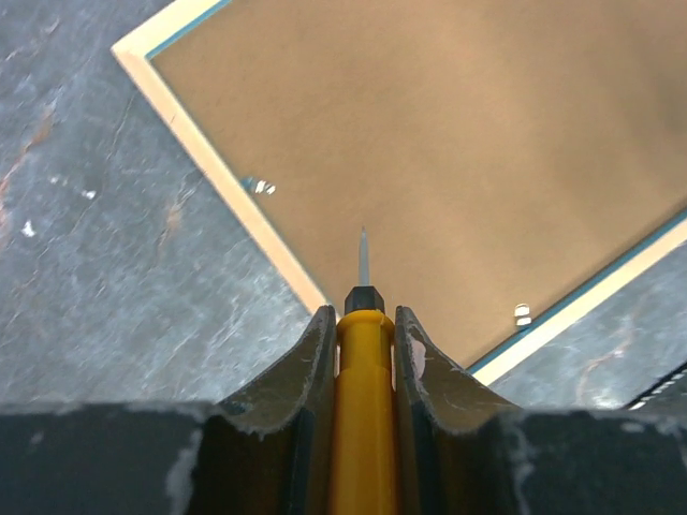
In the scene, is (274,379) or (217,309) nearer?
(274,379)

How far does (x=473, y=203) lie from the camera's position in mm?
330

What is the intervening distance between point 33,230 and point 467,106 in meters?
0.310

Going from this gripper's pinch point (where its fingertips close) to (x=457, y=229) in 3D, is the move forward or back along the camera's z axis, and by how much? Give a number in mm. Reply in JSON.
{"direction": "forward", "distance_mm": 183}

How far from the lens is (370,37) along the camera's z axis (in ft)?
1.025

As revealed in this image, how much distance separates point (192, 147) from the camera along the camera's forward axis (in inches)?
12.07

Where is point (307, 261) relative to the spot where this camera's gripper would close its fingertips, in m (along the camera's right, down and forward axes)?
(-0.033, -0.016, 0.182)

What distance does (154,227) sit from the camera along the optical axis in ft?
1.090

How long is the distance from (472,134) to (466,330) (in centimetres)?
14.4

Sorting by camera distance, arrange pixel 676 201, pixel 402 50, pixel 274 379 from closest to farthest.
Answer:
1. pixel 274 379
2. pixel 402 50
3. pixel 676 201

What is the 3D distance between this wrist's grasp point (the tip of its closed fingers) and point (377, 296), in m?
0.011

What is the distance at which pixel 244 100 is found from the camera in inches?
12.38

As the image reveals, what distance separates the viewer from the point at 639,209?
1.108 ft

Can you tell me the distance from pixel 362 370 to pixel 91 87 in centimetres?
31.1

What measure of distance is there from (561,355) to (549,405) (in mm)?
42

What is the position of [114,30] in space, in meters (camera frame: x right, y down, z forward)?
(-0.150, -0.149, 0.314)

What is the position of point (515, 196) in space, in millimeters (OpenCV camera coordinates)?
(126, -44, 331)

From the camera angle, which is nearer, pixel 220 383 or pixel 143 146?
pixel 143 146

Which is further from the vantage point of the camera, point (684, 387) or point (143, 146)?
point (684, 387)

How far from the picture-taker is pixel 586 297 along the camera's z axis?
0.335m

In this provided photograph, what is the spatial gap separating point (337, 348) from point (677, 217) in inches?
13.64

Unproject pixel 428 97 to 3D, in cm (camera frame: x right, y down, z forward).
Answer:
(6.0, -11.1, 31.9)

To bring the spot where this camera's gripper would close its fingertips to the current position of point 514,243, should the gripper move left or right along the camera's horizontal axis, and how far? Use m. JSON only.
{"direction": "right", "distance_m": 0.119}

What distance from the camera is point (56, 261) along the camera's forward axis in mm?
332

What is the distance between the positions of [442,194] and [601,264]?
137 millimetres

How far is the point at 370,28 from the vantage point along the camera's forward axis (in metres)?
0.312

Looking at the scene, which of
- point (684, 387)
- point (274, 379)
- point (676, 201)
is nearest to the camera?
point (274, 379)
